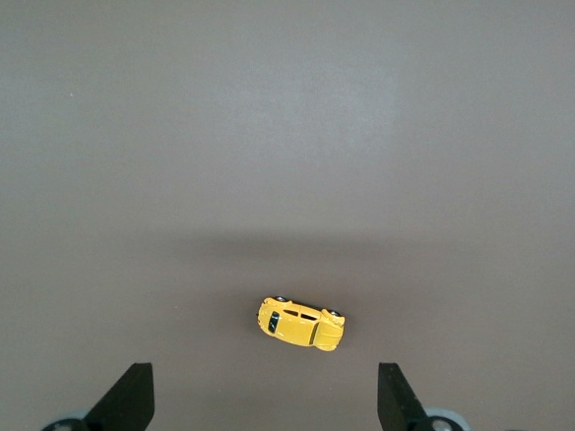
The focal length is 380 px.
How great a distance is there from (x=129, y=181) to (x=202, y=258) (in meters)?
0.128

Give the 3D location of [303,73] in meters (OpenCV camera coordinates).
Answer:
(0.019, -0.162, 0.440)

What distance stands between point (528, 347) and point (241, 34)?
516 millimetres

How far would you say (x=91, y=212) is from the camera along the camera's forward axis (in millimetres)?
470

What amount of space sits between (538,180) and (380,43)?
24.4cm

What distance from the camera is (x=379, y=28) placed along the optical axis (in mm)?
431

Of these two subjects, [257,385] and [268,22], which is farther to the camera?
[257,385]

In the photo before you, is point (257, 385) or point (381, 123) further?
point (257, 385)

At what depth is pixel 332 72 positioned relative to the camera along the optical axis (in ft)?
1.438

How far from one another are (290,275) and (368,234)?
107 mm

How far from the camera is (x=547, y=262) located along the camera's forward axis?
45.6 cm

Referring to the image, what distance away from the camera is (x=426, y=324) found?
1.548 ft

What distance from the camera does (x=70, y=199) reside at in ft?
1.537

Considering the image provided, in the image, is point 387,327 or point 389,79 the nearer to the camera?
point 389,79

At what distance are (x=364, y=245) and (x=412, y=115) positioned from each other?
6.34 inches

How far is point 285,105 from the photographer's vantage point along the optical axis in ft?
1.460

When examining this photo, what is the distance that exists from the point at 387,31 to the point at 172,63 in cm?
24.7

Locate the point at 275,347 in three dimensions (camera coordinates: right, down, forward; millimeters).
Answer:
(-16, 170, 484)

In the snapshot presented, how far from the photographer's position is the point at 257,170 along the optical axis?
456 mm

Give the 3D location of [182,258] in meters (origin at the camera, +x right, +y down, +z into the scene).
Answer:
(-0.130, 0.053, 0.473)

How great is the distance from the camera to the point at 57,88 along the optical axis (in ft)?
1.483
